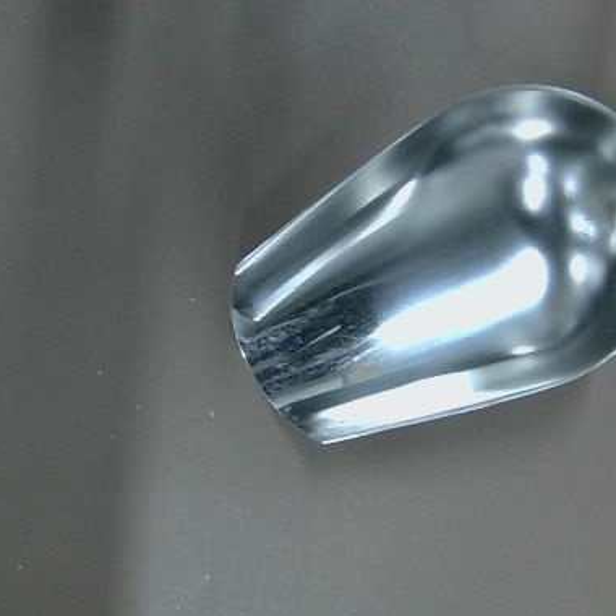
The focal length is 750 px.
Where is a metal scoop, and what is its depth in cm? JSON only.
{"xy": [487, 260], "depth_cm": 25.5}
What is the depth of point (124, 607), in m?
0.284
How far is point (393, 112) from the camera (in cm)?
27.0
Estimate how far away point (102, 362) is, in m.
0.274
